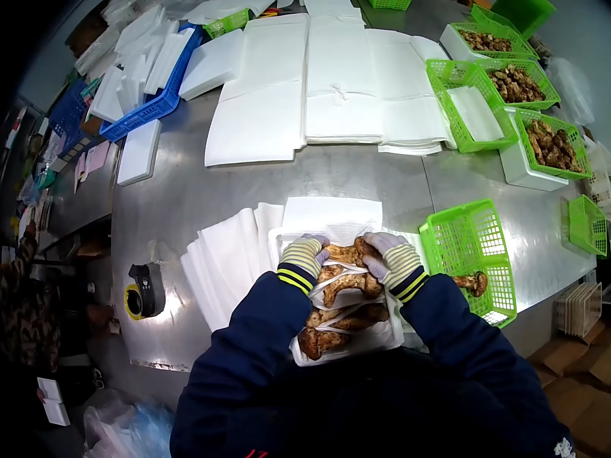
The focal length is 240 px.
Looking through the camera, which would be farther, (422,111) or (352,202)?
(422,111)

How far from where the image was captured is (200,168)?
2.081ft

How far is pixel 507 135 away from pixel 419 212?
41.9cm

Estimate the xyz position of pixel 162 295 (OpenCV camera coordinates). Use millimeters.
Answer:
(-443, 190, 597)

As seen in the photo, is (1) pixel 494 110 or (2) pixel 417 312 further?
(1) pixel 494 110

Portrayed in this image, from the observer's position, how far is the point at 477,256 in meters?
0.527

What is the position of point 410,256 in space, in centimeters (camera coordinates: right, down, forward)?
(17.8, 4.6, 37.2)

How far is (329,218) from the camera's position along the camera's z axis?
18.21 inches

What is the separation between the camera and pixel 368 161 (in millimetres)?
598

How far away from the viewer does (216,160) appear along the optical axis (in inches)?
24.52

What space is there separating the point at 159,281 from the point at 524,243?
46.07 inches

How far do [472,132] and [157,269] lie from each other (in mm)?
1077

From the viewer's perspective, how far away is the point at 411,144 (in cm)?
57.1

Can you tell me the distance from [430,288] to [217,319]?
49.1 centimetres

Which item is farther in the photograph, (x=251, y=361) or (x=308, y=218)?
(x=308, y=218)

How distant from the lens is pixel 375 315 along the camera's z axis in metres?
0.411

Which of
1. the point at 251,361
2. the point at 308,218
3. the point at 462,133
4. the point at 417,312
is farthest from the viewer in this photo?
the point at 462,133

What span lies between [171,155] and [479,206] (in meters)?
0.928

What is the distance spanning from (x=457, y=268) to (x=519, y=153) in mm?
496

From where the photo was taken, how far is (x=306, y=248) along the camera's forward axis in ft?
1.296

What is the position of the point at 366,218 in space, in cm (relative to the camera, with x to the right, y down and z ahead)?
(12.0, -2.2, 45.7)

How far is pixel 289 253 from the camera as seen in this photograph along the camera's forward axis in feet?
1.294

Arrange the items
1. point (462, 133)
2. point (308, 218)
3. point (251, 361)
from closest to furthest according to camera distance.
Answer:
point (251, 361) < point (308, 218) < point (462, 133)
